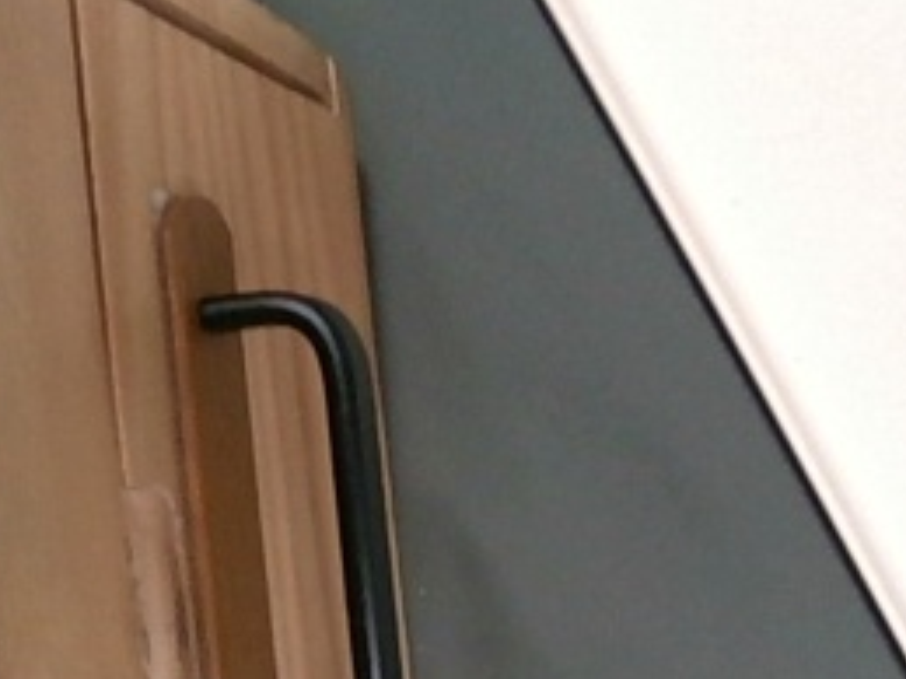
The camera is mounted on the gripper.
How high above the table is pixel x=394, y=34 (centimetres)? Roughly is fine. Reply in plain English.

Its height is 0cm.

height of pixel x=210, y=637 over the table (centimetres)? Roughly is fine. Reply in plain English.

Its height is 14cm.

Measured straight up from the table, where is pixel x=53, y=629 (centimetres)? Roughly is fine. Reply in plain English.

Its height is 20cm.

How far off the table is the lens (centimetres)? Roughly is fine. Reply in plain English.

The camera is at 39cm.

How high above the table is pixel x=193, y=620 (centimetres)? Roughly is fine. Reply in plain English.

Its height is 15cm.

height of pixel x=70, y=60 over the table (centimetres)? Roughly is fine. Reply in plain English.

It's 17cm up.

